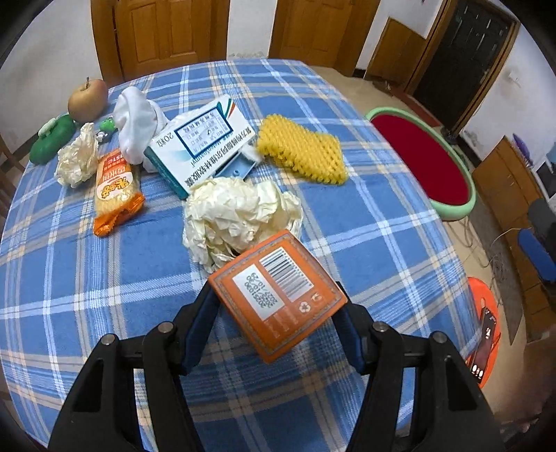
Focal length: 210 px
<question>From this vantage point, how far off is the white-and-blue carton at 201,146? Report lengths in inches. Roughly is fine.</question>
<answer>6 in</answer>
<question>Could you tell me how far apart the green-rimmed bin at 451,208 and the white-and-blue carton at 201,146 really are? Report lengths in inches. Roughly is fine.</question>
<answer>12 in</answer>
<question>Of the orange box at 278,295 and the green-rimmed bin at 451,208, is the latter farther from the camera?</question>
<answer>Yes</answer>
